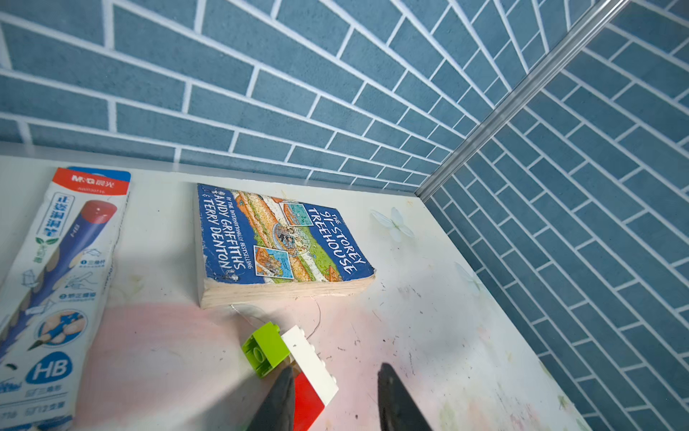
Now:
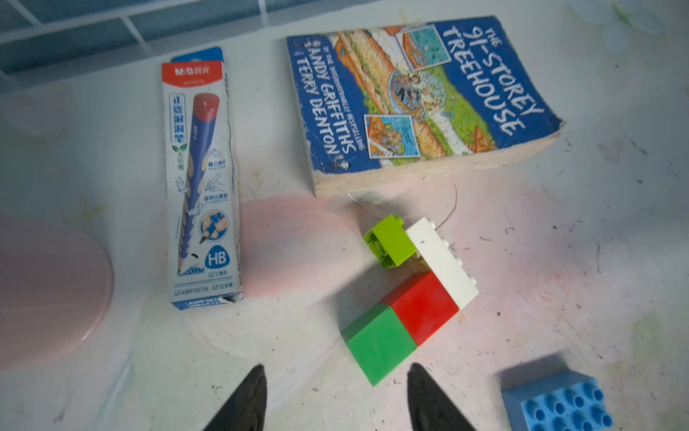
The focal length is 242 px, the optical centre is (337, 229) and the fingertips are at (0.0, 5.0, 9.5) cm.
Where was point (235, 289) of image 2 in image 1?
[67, 411]
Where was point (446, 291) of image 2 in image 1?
[314, 390]
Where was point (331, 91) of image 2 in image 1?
[229, 225]
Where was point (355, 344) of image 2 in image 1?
out of view
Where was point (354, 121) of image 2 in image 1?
[245, 248]
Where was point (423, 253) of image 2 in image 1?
[295, 356]
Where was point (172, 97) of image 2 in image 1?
[58, 196]
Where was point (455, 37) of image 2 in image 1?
[315, 214]
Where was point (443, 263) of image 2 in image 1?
[311, 365]
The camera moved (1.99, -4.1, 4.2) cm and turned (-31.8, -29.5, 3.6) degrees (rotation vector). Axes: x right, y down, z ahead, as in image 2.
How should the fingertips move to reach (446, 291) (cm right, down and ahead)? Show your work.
In image 1: (314, 390)
Lens distortion: small, but non-square pixels can throw off triangulation
Depth ~ 17.4 cm
Right of the camera ~ 7.9 cm
Down from the camera ~ 4.1 cm
Offset = (right, down, depth) - fingertips = (7.9, 4.1, 17.4) - (0.0, 5.0, 9.5) = (7.9, -0.9, 7.9) cm
Between the fingers? no
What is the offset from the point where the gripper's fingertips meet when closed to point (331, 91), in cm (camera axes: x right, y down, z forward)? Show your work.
In image 1: (229, 225)
Lens distortion: small
Without the rotation = (229, 225) rotated by (31.8, 29.5, -3.6) degrees = (352, 82)
Parallax in x = 352 - 331 = 21 px
Pixels from centre = 352 - 337 = 15 px
Depth = (focal length * move right - pixels from centre * move ahead) / parallax = (242 * 1.99 - 15 * 4.2) / 21 = (481.58 - 63) / 21 = 418.58 / 21 = 19.9 cm
Right of the camera ~ -0.4 cm
Down from the camera ~ -10.6 cm
Offset = (right, down, depth) - fingertips = (-0.4, -10.6, 19.9) - (0.0, 5.0, 9.5) = (-0.4, -15.6, 10.4) cm
Between the fingers? no
